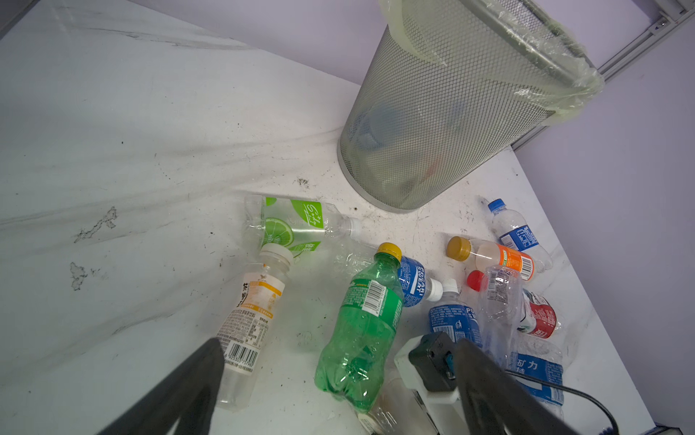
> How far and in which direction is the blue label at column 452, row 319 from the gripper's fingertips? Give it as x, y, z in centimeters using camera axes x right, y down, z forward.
(15.2, 8.4, 23.8)
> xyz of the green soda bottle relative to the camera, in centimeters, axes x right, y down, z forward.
(0.7, 13.9, 22.5)
